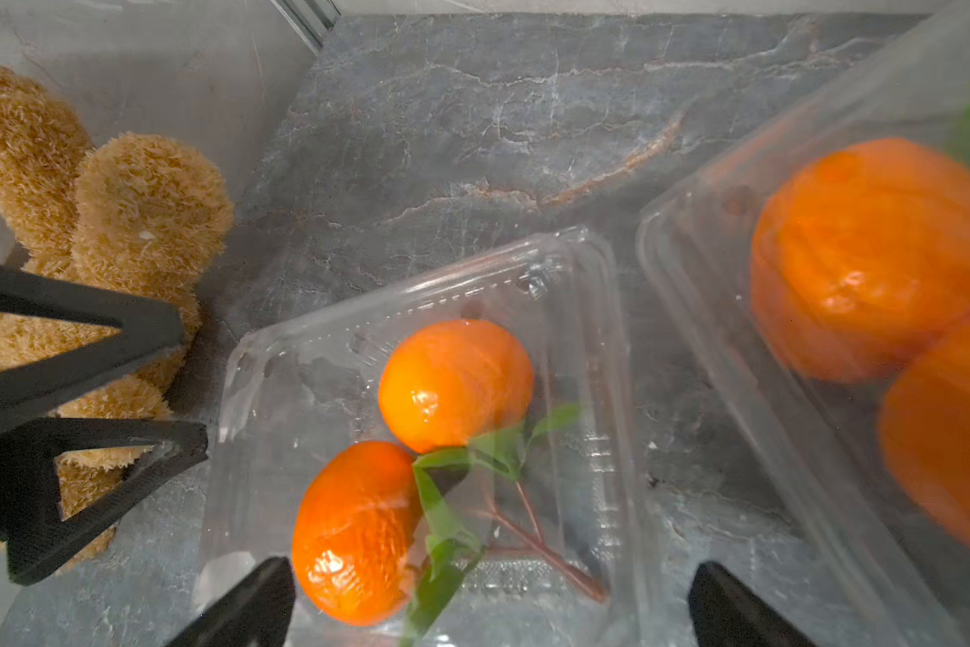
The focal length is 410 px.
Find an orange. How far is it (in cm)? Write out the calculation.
Position in the image: (878, 232)
Edge pixels: (809, 164), (931, 341)
Apparent size = sqrt((931 - 809)^2 + (341 - 164)^2) = 215 px
Real size: about 5.2 cm
Depth = focal length * real size / apparent size = 410 * 5.2 / 215 = 9.9 cm
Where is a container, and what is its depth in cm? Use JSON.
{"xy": [524, 644], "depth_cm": 16.0}
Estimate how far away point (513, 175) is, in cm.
22.9
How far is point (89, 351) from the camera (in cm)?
11.8
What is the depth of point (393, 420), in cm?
15.5
